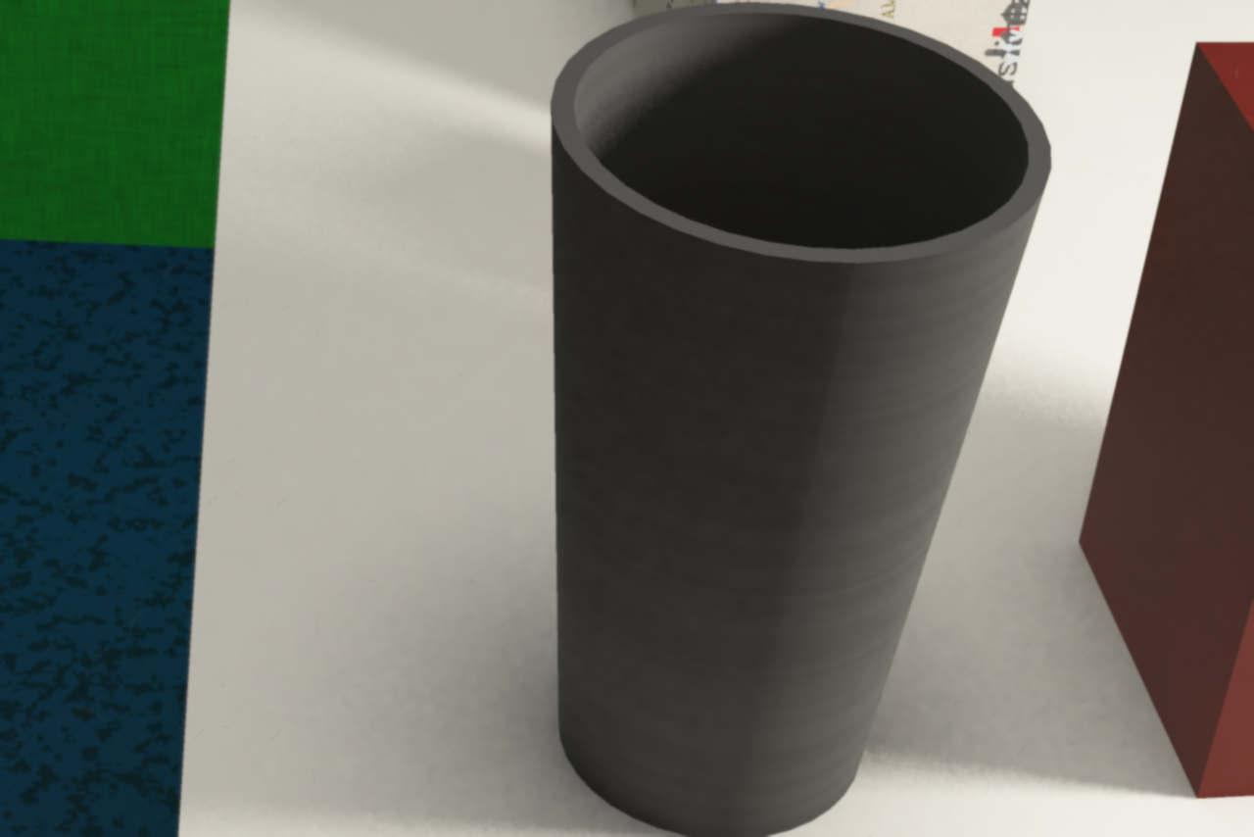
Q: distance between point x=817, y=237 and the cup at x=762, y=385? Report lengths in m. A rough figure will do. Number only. 0.06
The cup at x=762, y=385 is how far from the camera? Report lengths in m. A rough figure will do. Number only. 0.38
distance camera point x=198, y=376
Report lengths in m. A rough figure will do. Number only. 1.21
